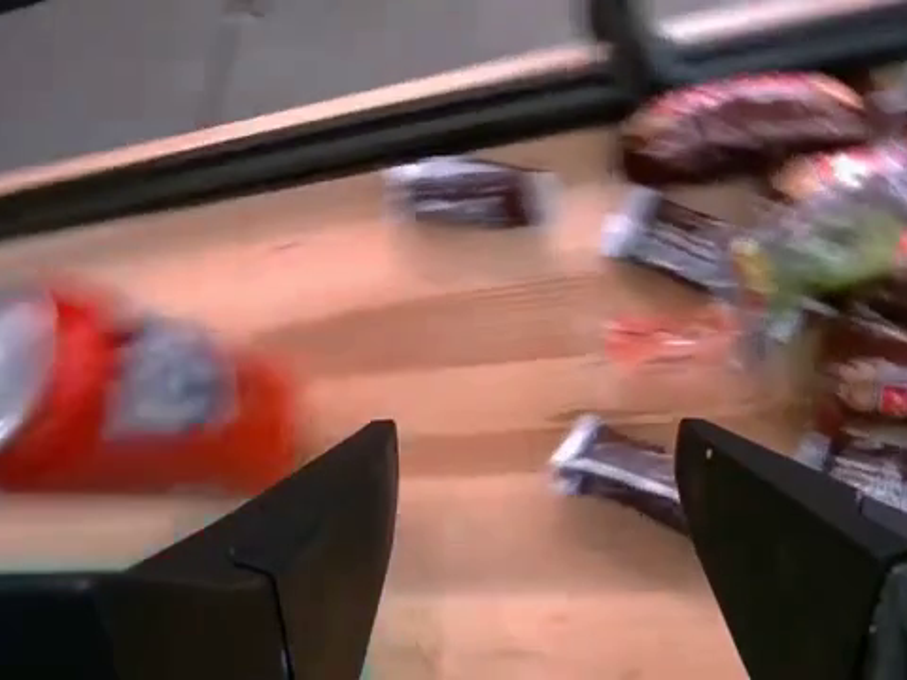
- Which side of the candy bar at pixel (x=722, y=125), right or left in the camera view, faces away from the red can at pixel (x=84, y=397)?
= right
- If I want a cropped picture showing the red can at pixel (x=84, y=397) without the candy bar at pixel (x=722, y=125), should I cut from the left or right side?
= right
